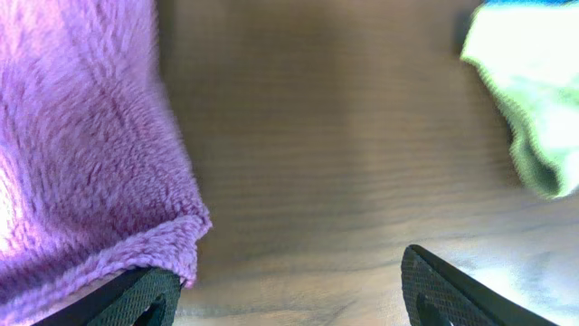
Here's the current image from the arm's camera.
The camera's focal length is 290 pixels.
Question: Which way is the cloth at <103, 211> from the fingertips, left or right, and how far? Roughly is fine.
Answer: Left: 68 mm

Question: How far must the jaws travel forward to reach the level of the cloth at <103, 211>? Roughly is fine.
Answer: 19 mm

